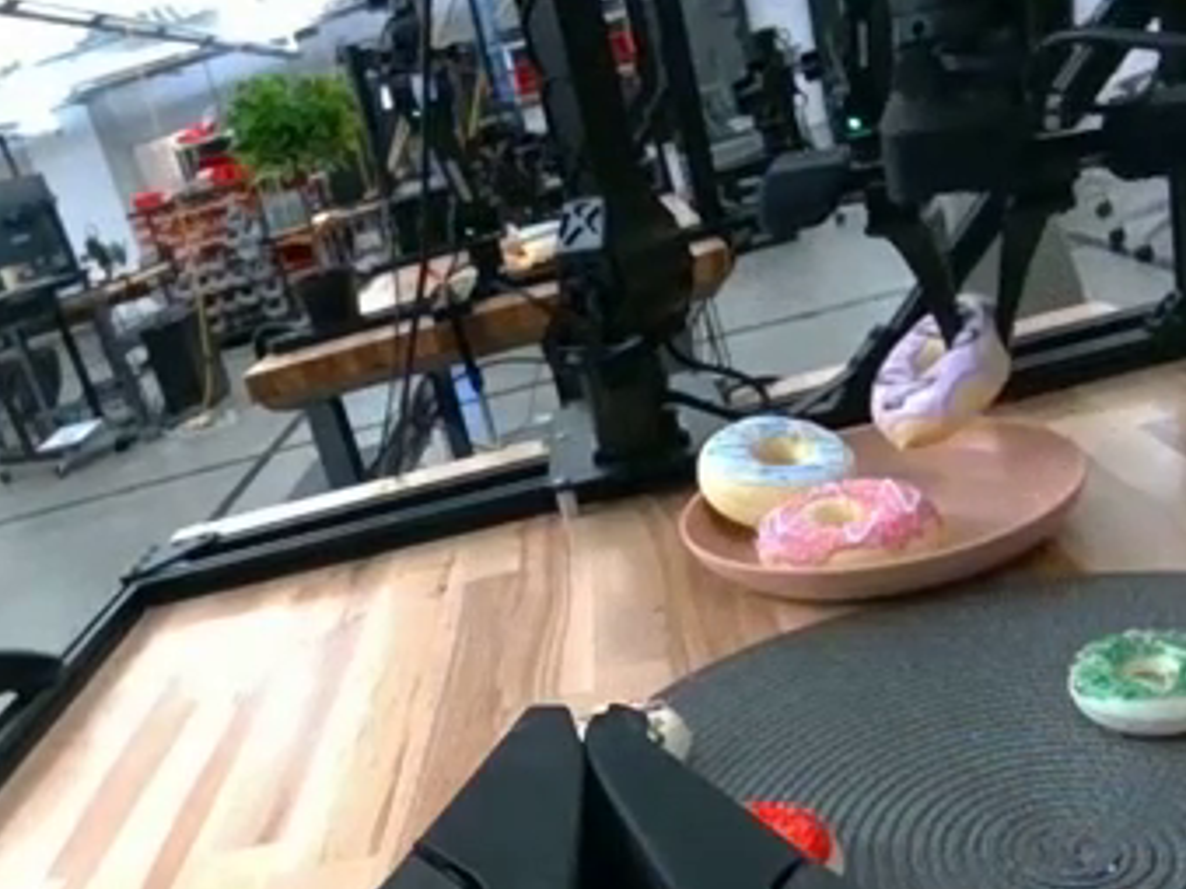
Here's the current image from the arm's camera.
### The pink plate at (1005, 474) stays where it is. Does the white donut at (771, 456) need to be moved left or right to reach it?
right

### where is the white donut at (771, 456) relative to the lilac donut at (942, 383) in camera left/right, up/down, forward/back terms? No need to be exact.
left by 3 inches, then down by 1 inch, then forward by 3 inches

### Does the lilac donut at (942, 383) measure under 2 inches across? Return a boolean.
false

